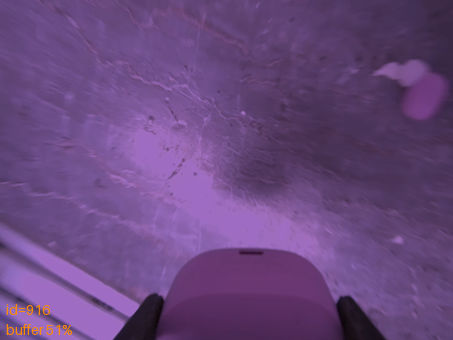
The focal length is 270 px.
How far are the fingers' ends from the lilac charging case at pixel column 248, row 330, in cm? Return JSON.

{"estimate_cm": 1.1}

